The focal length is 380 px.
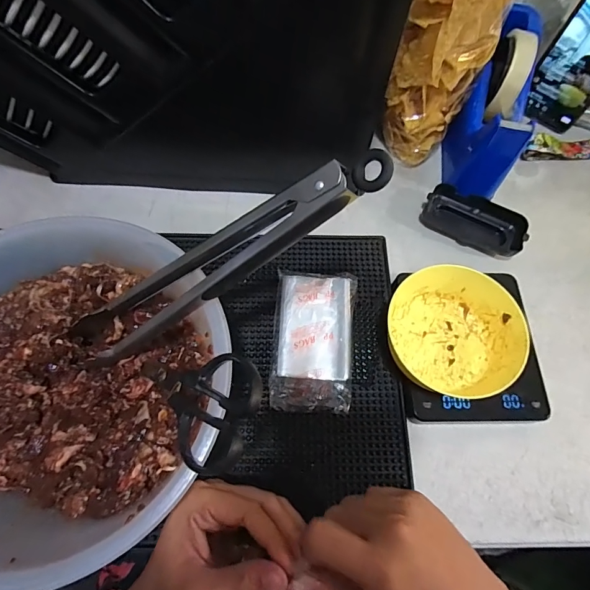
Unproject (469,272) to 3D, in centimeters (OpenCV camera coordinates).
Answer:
(16.2, -2.1, 35.7)

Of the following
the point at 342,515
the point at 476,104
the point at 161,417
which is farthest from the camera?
the point at 476,104

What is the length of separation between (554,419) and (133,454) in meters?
0.38

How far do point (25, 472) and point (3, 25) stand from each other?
1.101ft

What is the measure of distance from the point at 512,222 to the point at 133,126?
0.41m

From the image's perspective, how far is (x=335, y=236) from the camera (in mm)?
436

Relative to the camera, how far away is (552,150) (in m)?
0.47

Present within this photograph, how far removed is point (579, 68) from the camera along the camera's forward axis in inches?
17.22

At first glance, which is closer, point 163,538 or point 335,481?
point 163,538

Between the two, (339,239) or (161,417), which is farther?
(339,239)

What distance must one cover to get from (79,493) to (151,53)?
0.34 m

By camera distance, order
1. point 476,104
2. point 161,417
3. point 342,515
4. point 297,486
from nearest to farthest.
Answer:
point 342,515 → point 161,417 → point 297,486 → point 476,104

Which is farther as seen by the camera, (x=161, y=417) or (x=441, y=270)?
(x=441, y=270)

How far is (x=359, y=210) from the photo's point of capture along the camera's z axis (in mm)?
453

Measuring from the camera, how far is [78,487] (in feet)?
0.93

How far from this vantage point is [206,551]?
9.82 inches

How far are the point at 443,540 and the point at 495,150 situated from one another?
360mm

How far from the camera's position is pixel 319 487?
0.33 m

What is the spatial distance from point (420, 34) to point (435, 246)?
20.7cm

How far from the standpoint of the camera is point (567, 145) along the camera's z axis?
48.4 centimetres

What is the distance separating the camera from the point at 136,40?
0.29m

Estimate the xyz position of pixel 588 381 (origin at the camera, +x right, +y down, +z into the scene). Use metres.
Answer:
(0.293, 0.086, 0.382)

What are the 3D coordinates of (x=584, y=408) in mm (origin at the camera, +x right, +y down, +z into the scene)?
(281, 110, 372)
